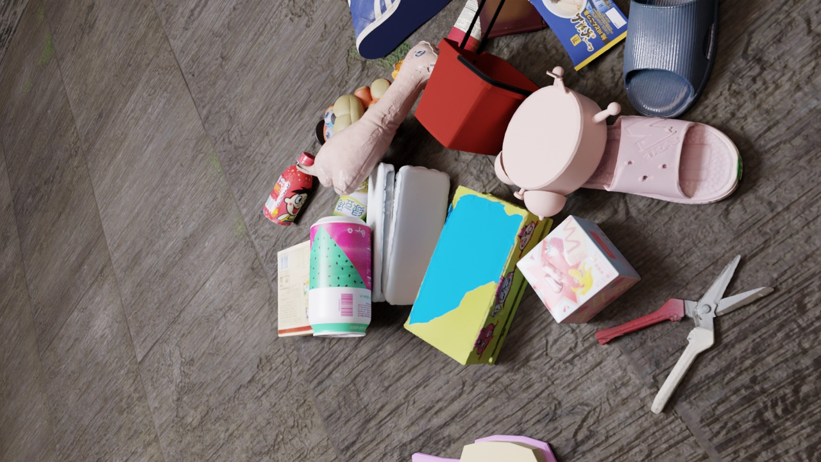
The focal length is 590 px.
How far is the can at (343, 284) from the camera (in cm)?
84.5
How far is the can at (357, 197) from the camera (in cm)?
96.6
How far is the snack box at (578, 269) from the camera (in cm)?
71.3
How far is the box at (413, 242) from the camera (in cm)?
89.4
